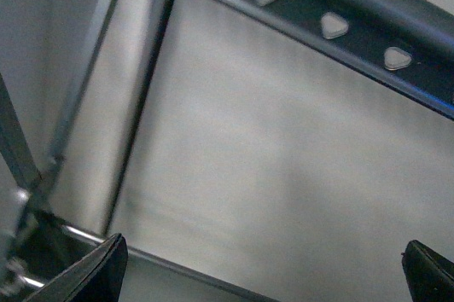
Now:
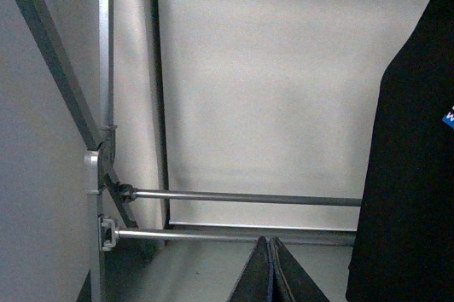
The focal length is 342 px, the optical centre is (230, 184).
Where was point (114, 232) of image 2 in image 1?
[20, 279]
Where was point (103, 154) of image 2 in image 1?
[36, 191]
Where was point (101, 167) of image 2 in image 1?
[31, 201]
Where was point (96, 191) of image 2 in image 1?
[14, 233]
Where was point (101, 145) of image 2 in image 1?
[34, 183]
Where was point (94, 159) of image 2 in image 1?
[23, 196]
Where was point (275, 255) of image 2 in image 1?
on the gripper
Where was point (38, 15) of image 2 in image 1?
out of view
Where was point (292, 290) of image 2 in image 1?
on the gripper
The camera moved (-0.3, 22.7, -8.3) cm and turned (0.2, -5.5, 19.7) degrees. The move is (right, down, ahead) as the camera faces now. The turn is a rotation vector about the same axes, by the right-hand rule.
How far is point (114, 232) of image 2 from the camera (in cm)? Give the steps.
Match in image 1: (20, 279)
Lens distortion: small
Corrected for the turn = (20, 279) rotated by (-0.2, 5.5, -19.7) degrees = (104, 333)
Parallax in y = 333 - 232 = 101 px
Pixels from centre = 333 - 184 = 149 px
Depth = (focal length · move down - pixels from centre · move ahead) / parallax = (342 · 22.7 - 149 · (-8.3)) / 101 = (7763.4 - (-1236.7)) / 101 = 9000.1 / 101 = 89.1 cm
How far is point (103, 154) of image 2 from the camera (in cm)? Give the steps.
Match in image 1: (36, 191)
Lens distortion: small
Corrected for the turn = (36, 191) rotated by (-0.2, 5.5, -19.7) degrees = (90, 248)
Parallax in y = 248 - 154 = 94 px
Pixels from centre = 248 - 184 = 64 px
Depth = (focal length · move down - pixels from centre · move ahead) / parallax = (342 · 22.7 - 64 · (-8.3)) / 94 = (7763.4 - (-531.2)) / 94 = 8294.6 / 94 = 88.2 cm
